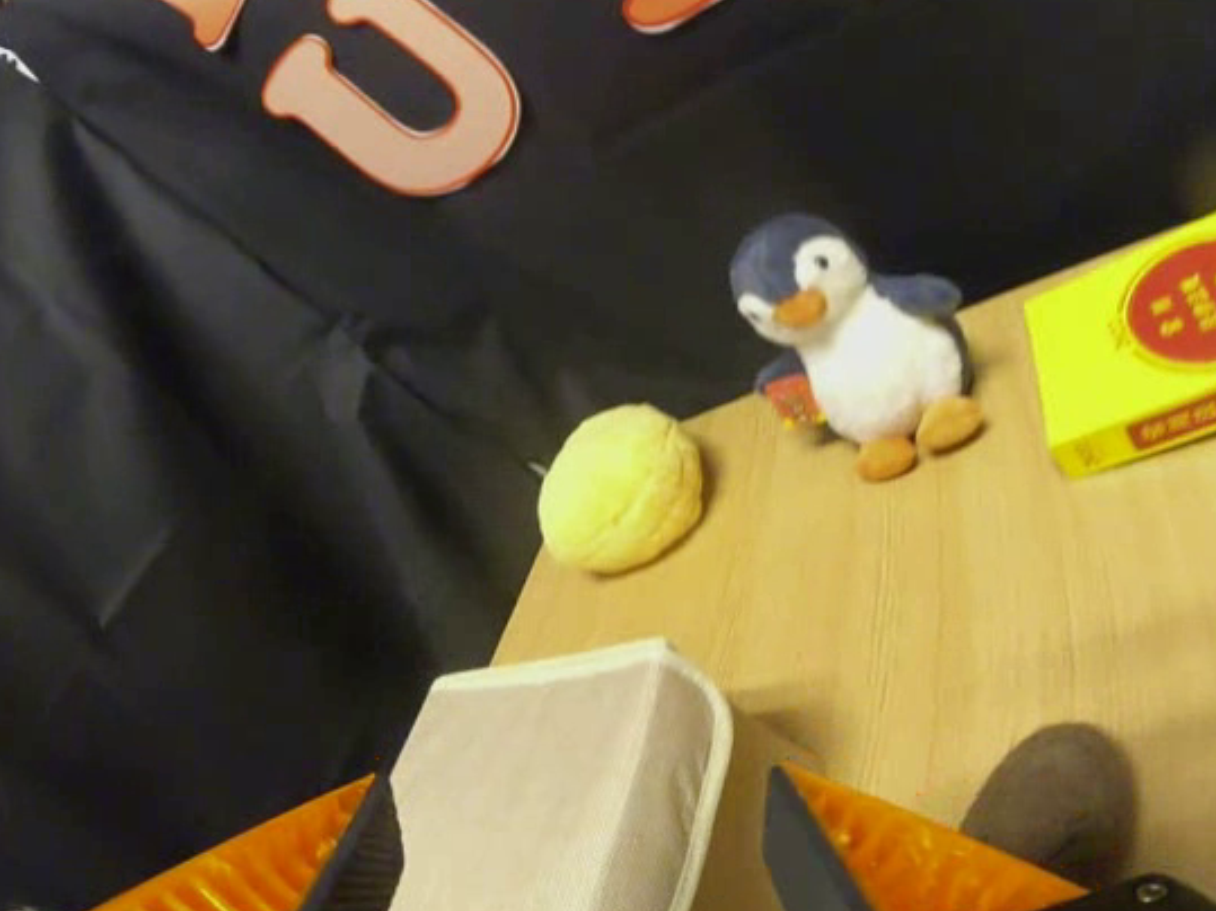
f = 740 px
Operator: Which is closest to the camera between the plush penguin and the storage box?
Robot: the storage box
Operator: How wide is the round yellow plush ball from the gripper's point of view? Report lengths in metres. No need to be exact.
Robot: 0.15 metres
